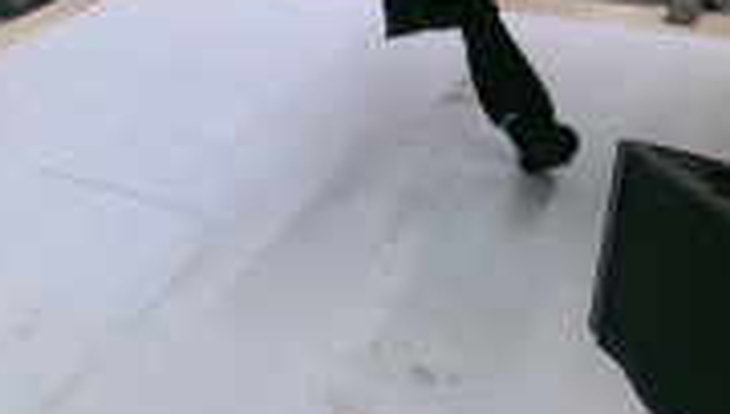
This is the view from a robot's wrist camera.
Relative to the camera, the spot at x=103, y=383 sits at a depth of 285 millimetres.
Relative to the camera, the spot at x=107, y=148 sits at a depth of 429 millimetres.
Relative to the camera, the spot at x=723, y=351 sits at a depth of 87 millimetres.
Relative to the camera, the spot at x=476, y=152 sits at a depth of 439 millimetres.
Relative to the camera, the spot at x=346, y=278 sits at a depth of 346 millimetres.
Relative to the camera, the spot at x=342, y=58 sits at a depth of 539 millimetres.
